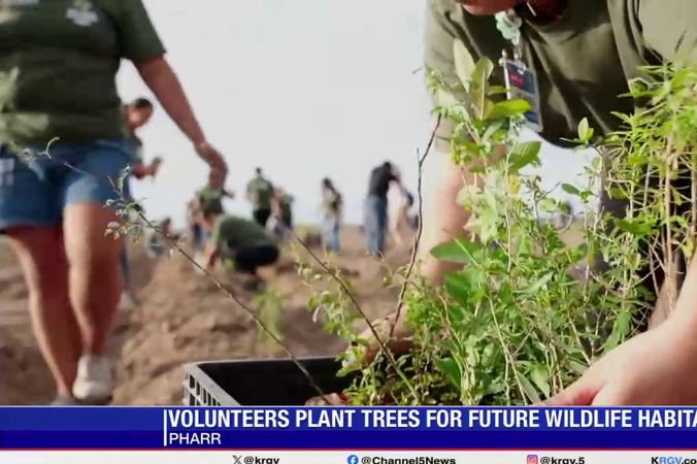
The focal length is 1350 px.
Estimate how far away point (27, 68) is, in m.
2.455
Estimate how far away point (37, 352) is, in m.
2.837
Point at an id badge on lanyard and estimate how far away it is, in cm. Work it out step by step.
Pixel: (519, 69)
Edge pixels: (503, 12), (535, 131)
Size in pixels = √((535 − 503)² + (131 − 12)²) = 123 px
Actual size ≈ 19.9 cm
Distance = focal length × actual size ÷ size in pixels = 1350 × 19.9 ÷ 123 = 218.4 cm
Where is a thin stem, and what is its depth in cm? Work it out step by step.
Pixel: (418, 233)
Edge pixels: (393, 336), (438, 116)
Size in pixels = √((438 − 393)² + (336 − 116)²) = 225 px
Actual size ≈ 33.3 cm
Distance = focal length × actual size ÷ size in pixels = 1350 × 33.3 ÷ 225 = 199.8 cm
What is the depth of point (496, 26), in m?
2.243
